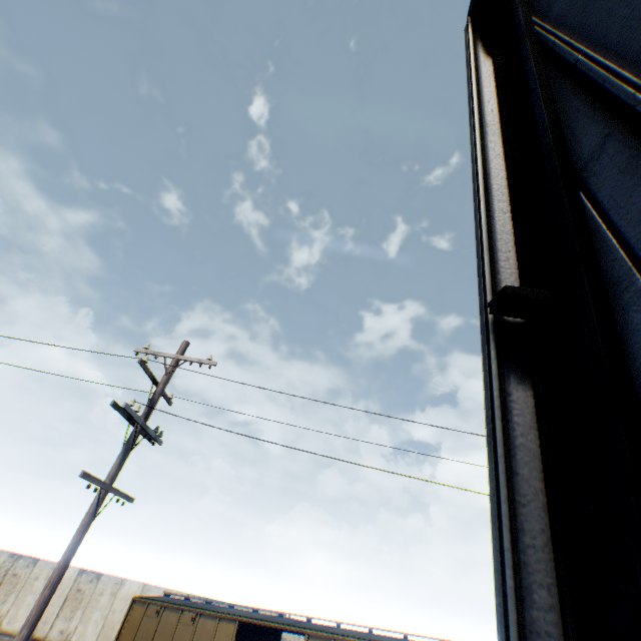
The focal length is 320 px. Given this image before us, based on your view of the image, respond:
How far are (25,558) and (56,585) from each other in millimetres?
18418

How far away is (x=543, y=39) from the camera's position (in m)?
3.05

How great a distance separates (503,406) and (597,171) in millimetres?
1614

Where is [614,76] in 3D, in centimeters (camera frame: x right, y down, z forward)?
(186, -154, 203)

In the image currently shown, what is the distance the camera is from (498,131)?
3434 millimetres

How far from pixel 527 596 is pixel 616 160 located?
8.15 ft

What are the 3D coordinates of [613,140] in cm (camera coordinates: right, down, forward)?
(178, -109, 195)

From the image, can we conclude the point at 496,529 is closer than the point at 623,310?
No

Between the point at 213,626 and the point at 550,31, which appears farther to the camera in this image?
the point at 213,626

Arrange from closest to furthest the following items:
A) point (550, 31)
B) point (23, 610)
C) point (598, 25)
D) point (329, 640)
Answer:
point (598, 25) < point (550, 31) < point (329, 640) < point (23, 610)

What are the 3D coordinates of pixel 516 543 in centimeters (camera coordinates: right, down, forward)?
(108, 123, 177)

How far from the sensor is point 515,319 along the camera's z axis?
240 centimetres

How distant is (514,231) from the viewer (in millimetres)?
2762

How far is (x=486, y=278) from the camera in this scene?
2.57 m

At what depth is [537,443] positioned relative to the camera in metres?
2.00

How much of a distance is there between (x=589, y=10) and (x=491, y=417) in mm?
3106

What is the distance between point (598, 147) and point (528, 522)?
235cm

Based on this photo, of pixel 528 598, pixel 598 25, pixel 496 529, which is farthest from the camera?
pixel 598 25

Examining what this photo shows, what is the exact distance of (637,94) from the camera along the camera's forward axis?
1.82m

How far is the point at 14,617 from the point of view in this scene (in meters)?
16.1

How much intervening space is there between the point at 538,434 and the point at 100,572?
24.1 meters

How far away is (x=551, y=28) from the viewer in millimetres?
2934

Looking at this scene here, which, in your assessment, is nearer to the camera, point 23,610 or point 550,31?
point 550,31
